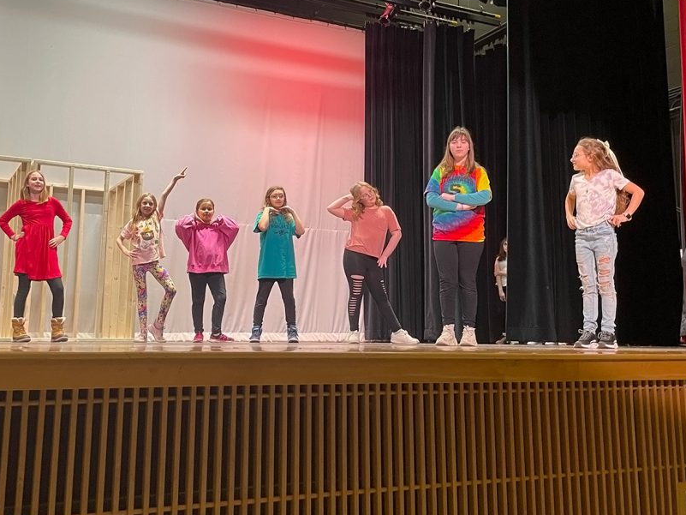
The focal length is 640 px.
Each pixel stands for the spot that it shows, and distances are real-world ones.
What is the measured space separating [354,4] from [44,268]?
5.32m

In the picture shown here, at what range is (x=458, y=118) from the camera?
28.0ft

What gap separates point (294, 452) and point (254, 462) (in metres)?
0.14

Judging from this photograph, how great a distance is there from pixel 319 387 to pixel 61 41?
6100 millimetres

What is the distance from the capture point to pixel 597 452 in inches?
106

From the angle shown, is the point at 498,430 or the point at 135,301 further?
the point at 135,301

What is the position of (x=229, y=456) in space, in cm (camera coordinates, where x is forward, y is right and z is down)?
(210, -37, 65)

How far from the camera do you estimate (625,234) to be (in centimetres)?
620

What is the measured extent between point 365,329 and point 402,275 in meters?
0.85

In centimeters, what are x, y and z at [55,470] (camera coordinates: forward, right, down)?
(190, -86, 63)

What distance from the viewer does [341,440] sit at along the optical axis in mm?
2267

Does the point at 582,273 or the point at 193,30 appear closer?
the point at 582,273

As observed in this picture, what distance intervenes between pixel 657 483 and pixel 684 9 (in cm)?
465

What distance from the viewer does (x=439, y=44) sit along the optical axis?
8.39 meters

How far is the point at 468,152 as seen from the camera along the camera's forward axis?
4.33 m

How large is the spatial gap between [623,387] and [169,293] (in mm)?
3435

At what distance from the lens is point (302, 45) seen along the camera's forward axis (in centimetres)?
805

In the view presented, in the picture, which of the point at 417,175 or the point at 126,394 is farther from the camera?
the point at 417,175

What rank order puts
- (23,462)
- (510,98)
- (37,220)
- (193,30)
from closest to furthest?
(23,462), (37,220), (510,98), (193,30)

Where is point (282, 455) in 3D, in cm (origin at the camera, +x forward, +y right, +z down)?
(218, -21, 67)

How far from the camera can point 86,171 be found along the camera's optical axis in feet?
22.6

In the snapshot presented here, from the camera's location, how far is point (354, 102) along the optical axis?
8.37 m

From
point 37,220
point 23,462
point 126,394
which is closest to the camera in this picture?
point 23,462
